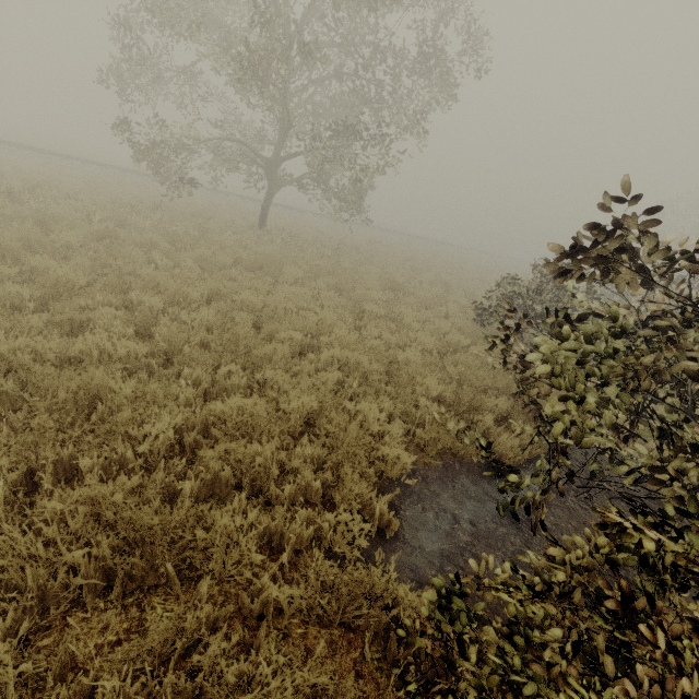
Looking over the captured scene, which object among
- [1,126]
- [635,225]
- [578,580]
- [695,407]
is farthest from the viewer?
[1,126]

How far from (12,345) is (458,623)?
16.9 ft

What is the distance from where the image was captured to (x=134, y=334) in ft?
18.6

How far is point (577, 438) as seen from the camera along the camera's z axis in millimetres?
3283

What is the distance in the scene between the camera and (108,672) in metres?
2.22

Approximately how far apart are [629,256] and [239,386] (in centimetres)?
498

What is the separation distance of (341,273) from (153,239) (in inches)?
250

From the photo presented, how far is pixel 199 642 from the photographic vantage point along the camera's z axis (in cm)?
247

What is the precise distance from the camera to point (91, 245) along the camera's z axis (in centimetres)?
912

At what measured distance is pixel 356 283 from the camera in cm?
1238

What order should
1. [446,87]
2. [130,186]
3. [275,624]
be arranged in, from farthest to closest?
[130,186] → [446,87] → [275,624]

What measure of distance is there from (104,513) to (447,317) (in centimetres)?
1121

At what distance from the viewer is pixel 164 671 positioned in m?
2.29

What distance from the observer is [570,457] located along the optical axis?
6121mm

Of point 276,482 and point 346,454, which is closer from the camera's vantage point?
point 276,482

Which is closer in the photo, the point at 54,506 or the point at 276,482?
the point at 54,506

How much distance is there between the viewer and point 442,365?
7801 mm

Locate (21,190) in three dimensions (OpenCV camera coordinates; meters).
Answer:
(-11.23, -5.44, 11.96)

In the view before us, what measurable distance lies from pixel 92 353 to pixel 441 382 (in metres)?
5.59

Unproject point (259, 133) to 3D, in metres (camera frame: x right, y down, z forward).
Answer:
(-5.03, -12.04, 19.52)

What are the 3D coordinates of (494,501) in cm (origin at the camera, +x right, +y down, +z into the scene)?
(192, 202, 463)

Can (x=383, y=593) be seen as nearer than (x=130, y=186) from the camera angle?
Yes
